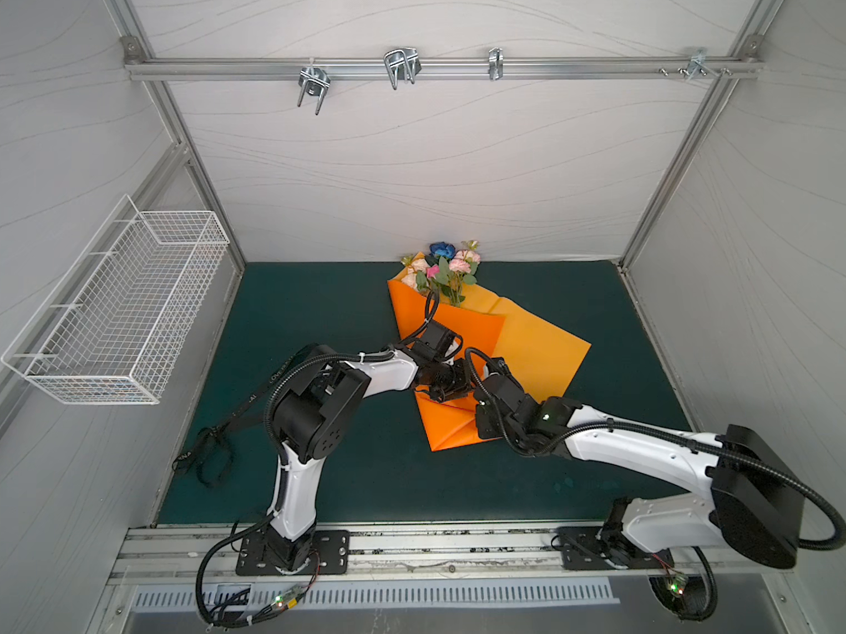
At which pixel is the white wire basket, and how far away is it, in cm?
(115, 328), 69.6 cm
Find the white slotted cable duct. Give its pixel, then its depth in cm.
(344, 593), 71.3 cm
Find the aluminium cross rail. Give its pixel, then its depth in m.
(150, 68), 0.802 m
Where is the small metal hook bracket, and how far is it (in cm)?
(495, 69), 79.8 cm
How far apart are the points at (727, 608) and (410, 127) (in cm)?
111.4
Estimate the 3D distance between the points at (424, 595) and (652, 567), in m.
0.42
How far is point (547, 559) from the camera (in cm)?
74.7
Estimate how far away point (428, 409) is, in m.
0.91
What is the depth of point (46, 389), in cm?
57.0
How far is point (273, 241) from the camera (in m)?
1.20
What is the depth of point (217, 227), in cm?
79.0
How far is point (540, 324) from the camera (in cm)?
109.6
